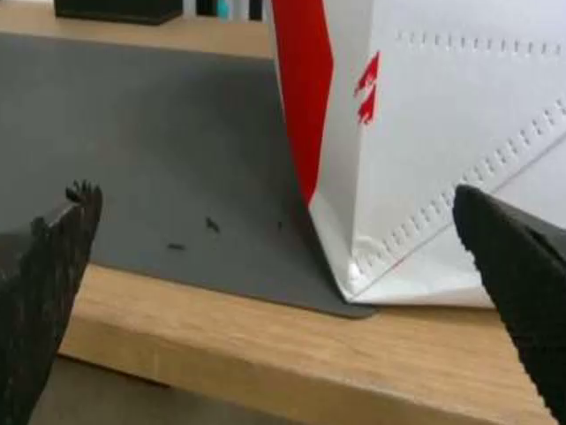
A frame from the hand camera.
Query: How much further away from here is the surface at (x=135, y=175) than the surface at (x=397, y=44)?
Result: about 12.8 cm
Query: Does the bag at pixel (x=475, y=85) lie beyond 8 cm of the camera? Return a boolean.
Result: true
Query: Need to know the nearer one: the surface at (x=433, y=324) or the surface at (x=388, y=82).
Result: the surface at (x=388, y=82)
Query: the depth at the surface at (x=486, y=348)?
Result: about 23.0 cm
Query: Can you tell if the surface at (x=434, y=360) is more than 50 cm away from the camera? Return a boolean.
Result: false
